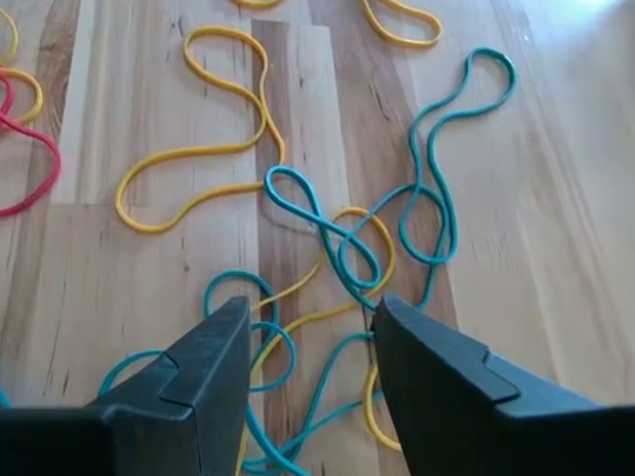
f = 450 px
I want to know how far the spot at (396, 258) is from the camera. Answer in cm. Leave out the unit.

20.7

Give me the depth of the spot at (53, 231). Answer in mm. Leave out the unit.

172

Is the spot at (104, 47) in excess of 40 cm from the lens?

nope

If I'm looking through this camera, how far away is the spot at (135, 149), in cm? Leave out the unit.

19.4

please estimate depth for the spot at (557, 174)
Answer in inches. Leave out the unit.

9.8

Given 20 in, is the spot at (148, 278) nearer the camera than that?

yep

